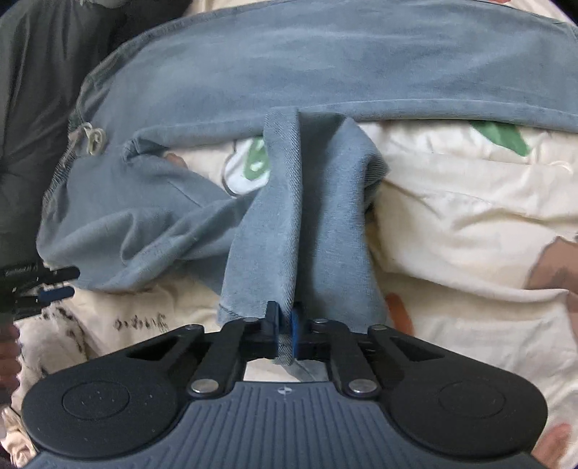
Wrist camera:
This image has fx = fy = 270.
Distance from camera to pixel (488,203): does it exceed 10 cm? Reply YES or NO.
YES
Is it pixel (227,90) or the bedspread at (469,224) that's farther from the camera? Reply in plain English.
It's pixel (227,90).
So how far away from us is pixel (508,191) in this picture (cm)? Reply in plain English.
15.2 cm or so.
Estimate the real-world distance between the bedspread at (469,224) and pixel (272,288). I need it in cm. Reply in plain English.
14.7 cm
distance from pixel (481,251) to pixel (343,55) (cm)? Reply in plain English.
22.6 cm
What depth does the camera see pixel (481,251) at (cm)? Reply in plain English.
I'd estimate 15.7 cm.
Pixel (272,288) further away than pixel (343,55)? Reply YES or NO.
NO
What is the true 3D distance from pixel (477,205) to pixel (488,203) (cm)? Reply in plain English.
Looks like 1.0 cm.
